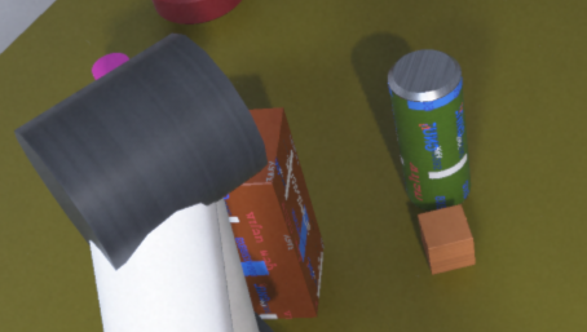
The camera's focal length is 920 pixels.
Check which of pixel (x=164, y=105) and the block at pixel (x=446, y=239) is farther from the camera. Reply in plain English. It's the block at pixel (x=446, y=239).
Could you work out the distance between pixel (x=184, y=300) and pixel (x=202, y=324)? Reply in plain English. Roughly 0.011 meters.
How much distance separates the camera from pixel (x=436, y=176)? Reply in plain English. Roughly 0.697 meters.
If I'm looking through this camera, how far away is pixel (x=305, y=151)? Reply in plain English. Approximately 0.807 meters.
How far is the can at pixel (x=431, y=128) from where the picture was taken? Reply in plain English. It's about 0.657 meters away.
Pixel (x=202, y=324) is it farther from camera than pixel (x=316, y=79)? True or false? False
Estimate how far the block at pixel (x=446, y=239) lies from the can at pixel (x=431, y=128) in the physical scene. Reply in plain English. Roughly 0.084 meters in a straight line.
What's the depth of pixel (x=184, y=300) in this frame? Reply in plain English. It's about 0.286 meters away.
